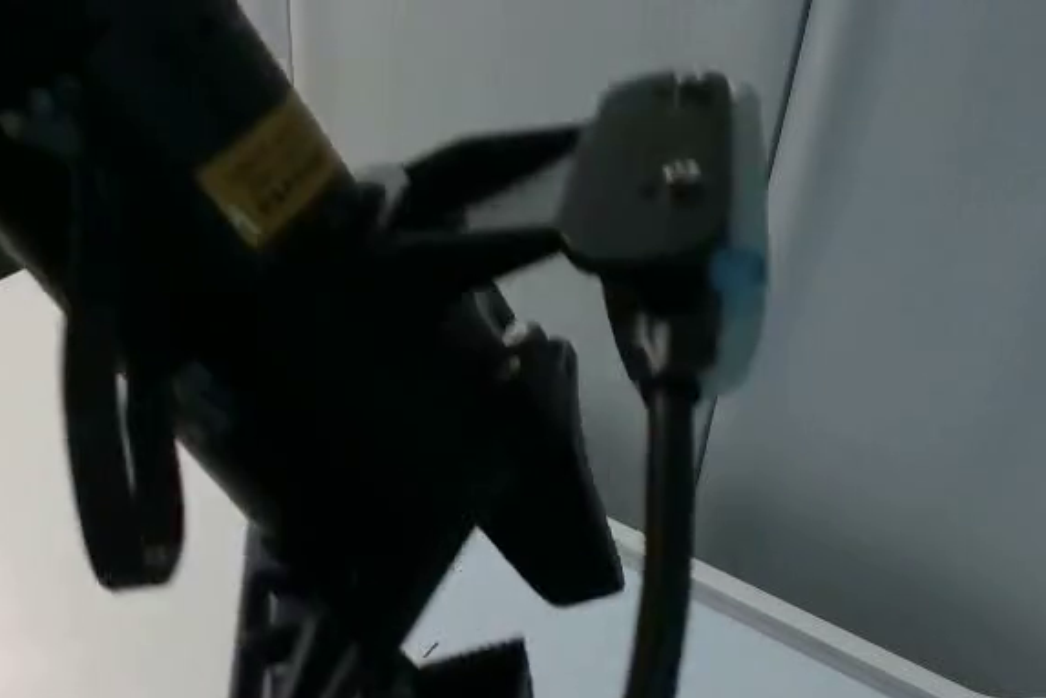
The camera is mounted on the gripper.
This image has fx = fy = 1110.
The yellow label at x=261, y=167 has a width of 0.015m.
The yellow label at x=261, y=167 appears at a camera distance of 0.169m.
